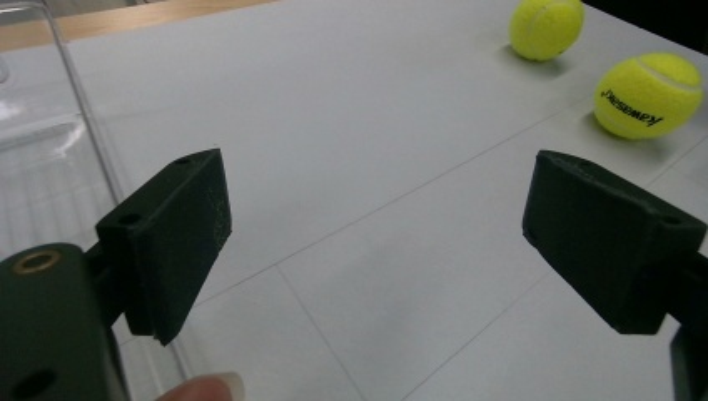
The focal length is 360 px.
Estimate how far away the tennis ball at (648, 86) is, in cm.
27.3
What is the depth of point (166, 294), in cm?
7.1
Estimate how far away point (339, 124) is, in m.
0.279
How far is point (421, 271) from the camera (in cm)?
20.4
